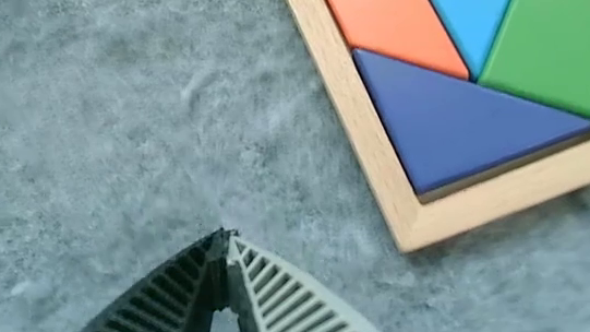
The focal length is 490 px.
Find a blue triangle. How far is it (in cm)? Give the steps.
Location: (454, 128)
Edges: (443, 186), (475, 84)
Size in the image = √((475 − 443)² + (186 − 84)²) = 107 px
Actual size ≈ 2.9 cm
Depth = focal length × actual size ÷ size in the image = 490 × 2.9 ÷ 107 = 13.3 cm
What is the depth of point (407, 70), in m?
0.14
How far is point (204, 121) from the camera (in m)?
0.16
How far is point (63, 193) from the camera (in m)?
0.17
